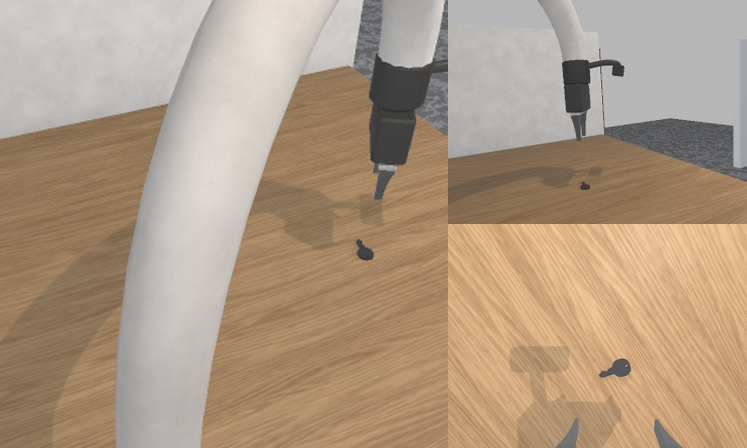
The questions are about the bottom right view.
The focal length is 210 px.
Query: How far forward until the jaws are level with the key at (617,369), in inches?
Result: 4.5
